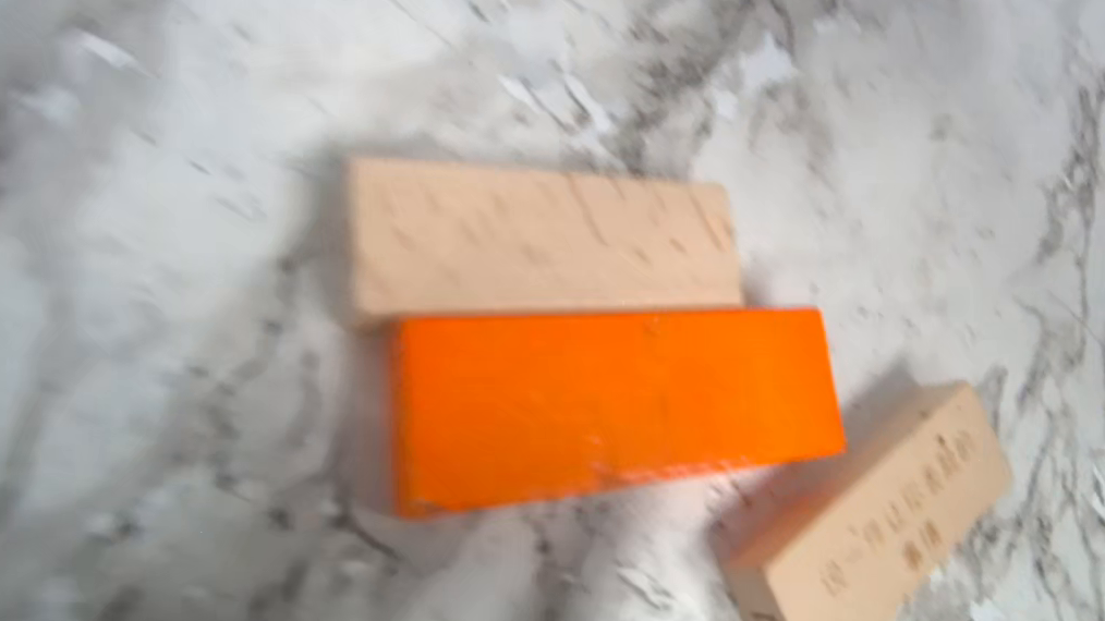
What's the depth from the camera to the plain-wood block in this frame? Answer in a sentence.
From the look of it, the plain-wood block is 13.5 cm from the camera.
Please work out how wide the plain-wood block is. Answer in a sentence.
The estimated width of the plain-wood block is 2.6 cm.
